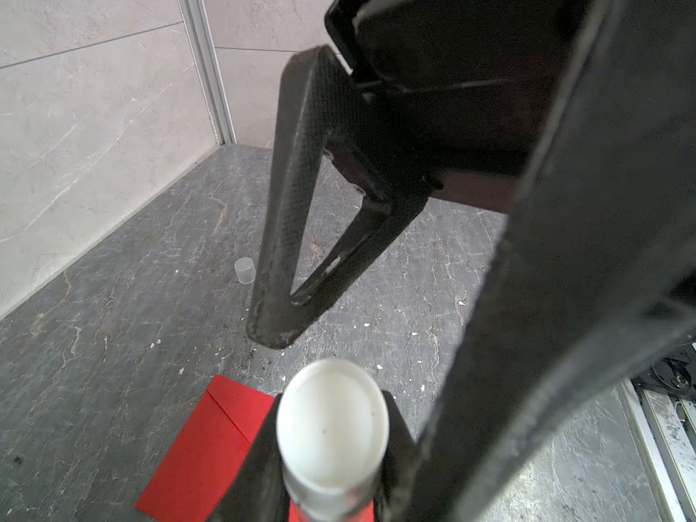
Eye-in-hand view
Q1. What's the z-distance of the point at (289,254) from the camera?
A: 2.2 cm
B: 8.0 cm
C: 4.2 cm
D: 1.2 cm
A1. B: 8.0 cm

Q2. Determine whether the point at (120,431) or the point at (29,318) is closer to the camera.
A: the point at (29,318)
B: the point at (120,431)
A2. B: the point at (120,431)

Q3. Between the point at (160,299) and the point at (341,244), which is at greater depth?
A: the point at (341,244)
B: the point at (160,299)
A3. B: the point at (160,299)

